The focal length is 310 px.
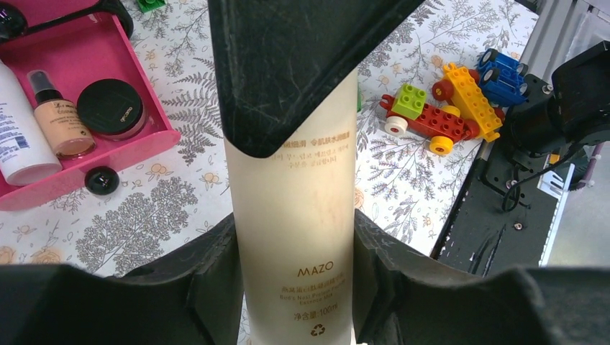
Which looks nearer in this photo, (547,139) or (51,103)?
(51,103)

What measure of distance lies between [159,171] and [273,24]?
1.085ft

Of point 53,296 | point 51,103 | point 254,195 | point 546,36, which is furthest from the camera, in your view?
point 546,36

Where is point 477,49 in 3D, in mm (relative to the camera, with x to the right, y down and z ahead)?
(262, -193, 470)

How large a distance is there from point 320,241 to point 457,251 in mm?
338

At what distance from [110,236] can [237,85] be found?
332 mm

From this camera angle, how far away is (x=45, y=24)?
0.310m

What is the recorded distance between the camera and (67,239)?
31.9cm

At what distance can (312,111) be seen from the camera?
0.241ft

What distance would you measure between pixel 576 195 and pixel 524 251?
123mm

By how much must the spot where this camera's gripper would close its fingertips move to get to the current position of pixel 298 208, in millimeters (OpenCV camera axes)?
(0, -9, -60)

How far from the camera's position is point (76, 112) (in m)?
0.323

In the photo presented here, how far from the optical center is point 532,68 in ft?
1.560

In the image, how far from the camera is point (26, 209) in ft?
1.055

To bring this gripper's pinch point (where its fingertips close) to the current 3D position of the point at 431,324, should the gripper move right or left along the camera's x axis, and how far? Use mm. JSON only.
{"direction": "right", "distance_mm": 24}

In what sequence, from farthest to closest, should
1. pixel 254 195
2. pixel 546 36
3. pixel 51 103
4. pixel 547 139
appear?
pixel 546 36 > pixel 547 139 > pixel 51 103 > pixel 254 195

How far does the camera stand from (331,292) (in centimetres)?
10.6

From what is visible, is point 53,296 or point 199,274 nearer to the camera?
point 53,296

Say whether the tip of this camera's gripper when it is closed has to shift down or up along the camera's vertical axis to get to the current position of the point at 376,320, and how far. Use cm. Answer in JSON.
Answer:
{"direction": "down", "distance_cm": 2.2}

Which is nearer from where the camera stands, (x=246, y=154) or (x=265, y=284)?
(x=246, y=154)

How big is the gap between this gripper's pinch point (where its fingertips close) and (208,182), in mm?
235

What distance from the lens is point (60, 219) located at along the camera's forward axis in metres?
0.323

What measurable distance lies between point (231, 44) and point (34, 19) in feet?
1.189

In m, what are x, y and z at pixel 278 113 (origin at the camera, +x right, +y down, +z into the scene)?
(-0.006, -0.014, 0.071)

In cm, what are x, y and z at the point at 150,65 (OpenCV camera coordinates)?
(-19.6, -13.9, 38.6)

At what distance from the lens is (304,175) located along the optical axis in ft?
0.283

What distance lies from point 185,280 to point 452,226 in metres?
0.382
